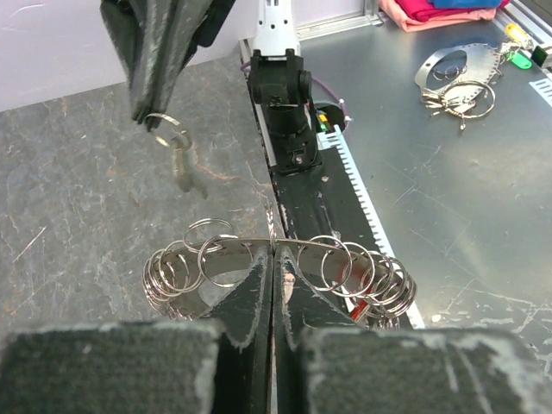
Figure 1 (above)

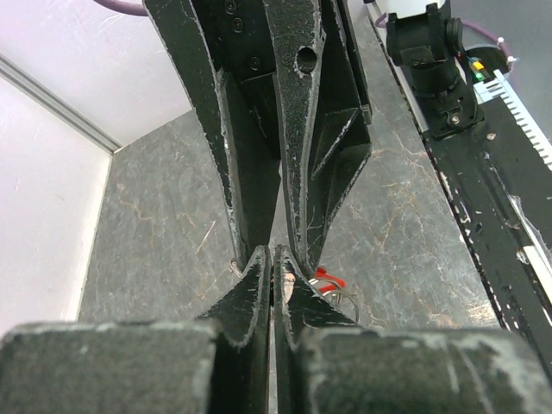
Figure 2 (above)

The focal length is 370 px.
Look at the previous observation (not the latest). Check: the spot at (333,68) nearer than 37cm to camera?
no
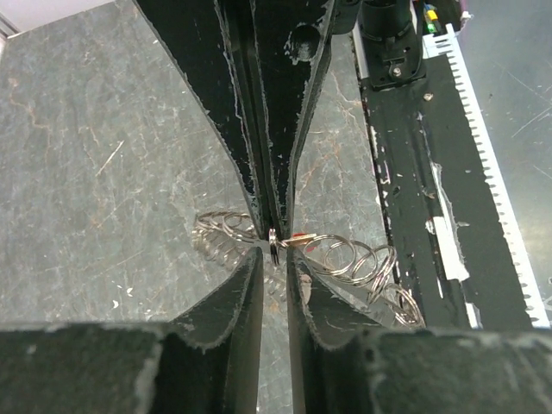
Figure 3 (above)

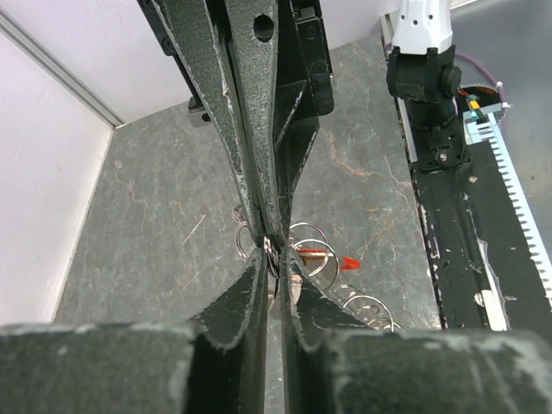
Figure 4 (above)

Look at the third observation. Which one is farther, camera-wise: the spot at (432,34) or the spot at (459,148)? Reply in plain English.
The spot at (432,34) lies farther out.
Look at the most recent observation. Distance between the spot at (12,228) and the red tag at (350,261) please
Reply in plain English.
I'd say 65.5cm.
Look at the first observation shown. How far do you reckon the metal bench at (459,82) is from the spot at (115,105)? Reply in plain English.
That's roughly 65.1cm.
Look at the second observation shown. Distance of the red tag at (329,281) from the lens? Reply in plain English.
It's 50.2cm away.
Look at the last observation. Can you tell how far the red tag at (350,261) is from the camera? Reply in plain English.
It's roughly 53.5cm from the lens.
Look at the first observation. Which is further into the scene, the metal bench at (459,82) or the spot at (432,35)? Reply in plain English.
I'd go with the spot at (432,35).
